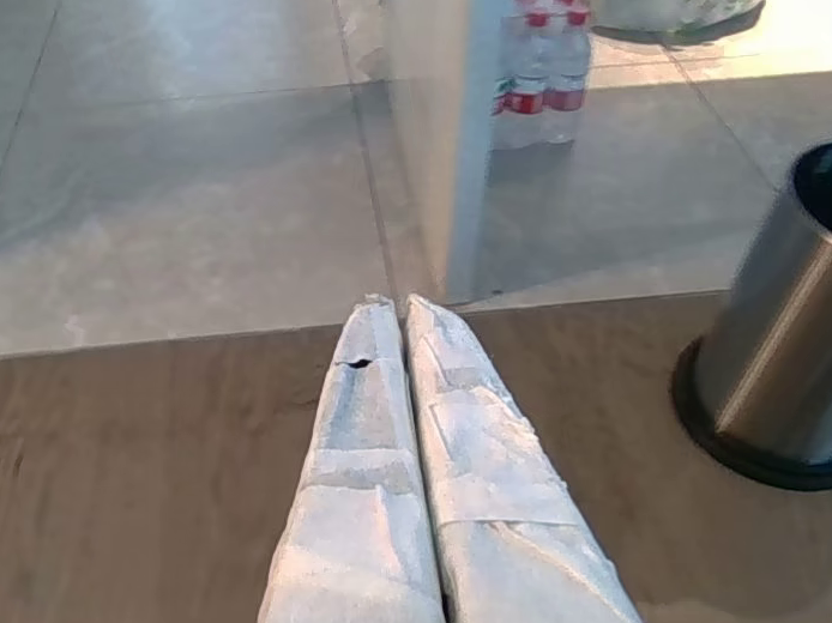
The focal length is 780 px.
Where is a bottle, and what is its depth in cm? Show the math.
Pixel: (573, 44)
Endpoints: (559, 142), (578, 8)
Span in pixels = √((578 − 559)² + (142 − 8)²) = 135 px
Physical span ≈ 20.5 cm
Depth = focal length × physical span ÷ span in pixels = 780 × 20.5 ÷ 135 = 118.4 cm
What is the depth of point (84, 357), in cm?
100.5
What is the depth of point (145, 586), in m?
0.792
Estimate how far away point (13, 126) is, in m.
1.393
